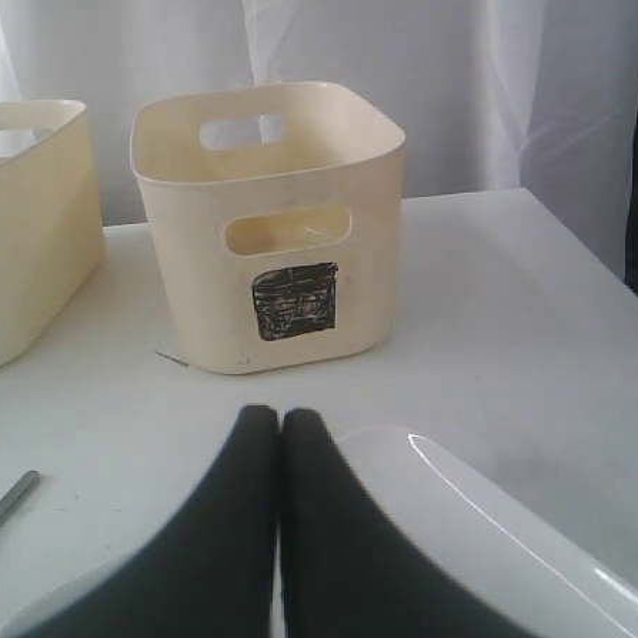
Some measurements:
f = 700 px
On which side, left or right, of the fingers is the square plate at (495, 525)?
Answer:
The answer is right.
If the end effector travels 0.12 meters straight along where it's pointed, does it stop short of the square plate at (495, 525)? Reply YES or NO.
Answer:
YES
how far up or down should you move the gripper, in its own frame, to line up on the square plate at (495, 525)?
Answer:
Move the gripper 0.165 meters down.
